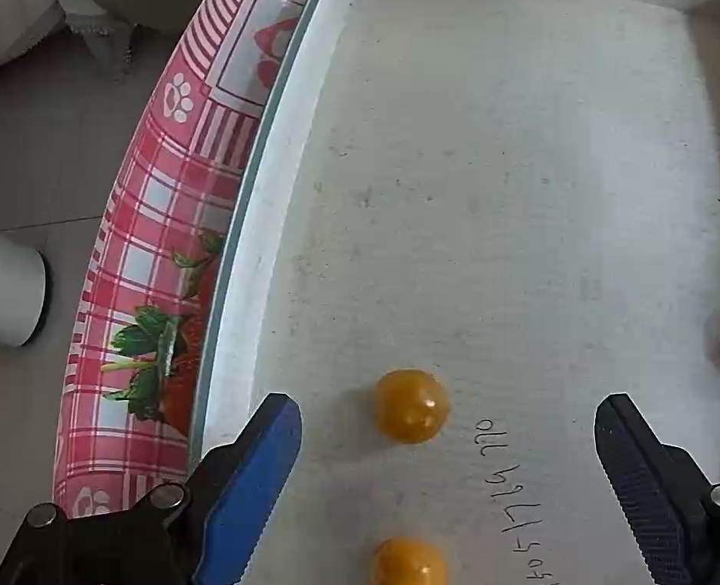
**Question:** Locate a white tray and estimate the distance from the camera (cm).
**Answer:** column 319, row 1, 16.9 centimetres

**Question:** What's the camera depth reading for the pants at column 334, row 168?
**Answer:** no pants in this image

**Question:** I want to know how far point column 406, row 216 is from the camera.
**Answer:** about 16.6 centimetres

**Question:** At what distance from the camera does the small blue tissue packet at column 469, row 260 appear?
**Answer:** no small blue tissue packet in view

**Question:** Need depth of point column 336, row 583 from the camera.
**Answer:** about 14.3 centimetres

